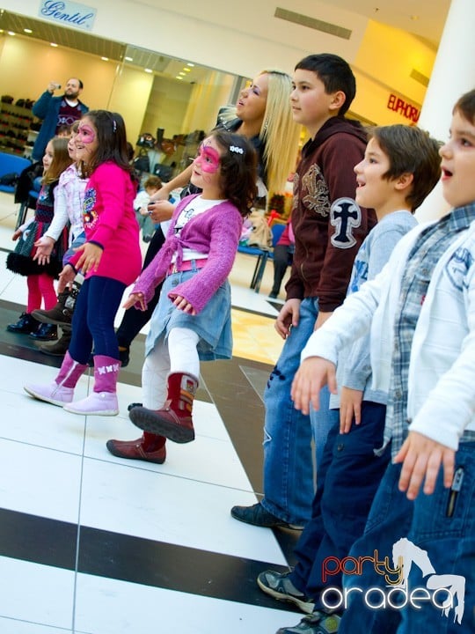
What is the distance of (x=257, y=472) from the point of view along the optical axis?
3377 mm

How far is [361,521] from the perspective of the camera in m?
1.92

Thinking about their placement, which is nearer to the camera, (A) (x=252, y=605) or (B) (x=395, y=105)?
(A) (x=252, y=605)

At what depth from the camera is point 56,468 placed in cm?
273

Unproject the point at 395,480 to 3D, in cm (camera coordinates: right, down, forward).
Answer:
(32, 33, 163)

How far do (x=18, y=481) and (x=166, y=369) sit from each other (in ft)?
2.48

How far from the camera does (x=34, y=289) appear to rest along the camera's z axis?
4.76 metres

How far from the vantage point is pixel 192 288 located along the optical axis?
2766mm

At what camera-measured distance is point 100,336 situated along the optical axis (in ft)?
11.1

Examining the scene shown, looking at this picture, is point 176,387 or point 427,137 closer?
point 427,137

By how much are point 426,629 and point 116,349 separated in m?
2.24

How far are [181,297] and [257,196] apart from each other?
65cm

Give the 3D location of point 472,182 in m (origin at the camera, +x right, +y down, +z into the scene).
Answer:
(0.45, -0.26, 1.56)

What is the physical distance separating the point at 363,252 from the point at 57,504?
1184mm

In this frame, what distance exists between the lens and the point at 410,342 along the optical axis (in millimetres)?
1603

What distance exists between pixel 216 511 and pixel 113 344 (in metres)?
0.96

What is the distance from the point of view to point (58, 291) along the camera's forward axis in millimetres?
4016

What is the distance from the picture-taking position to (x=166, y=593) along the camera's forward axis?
2.11 metres

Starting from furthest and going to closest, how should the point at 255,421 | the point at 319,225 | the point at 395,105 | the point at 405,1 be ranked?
1. the point at 395,105
2. the point at 405,1
3. the point at 255,421
4. the point at 319,225

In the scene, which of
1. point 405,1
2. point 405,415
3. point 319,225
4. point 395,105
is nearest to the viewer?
point 405,415

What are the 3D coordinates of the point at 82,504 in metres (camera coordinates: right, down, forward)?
(-0.48, 0.58, 2.50)

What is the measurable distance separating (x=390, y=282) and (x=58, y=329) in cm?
358
